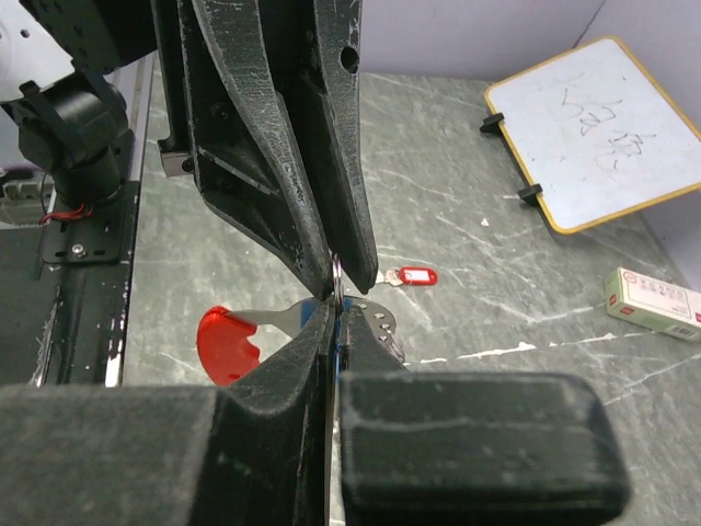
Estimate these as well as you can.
how far away is the spot at pixel (x=513, y=319) from the camera in this shot
Tell me briefly.

It's about 50.8 cm away.

The spot at pixel (x=583, y=114) is how far from the camera? Tell me briefly.

Looks like 62.5 cm.

is the spot at pixel (x=667, y=164) nearer to camera compared to the spot at pixel (x=81, y=265)

no

Need depth of the spot at pixel (x=418, y=326) from the camera. Tell me briefly.

47.8 cm.

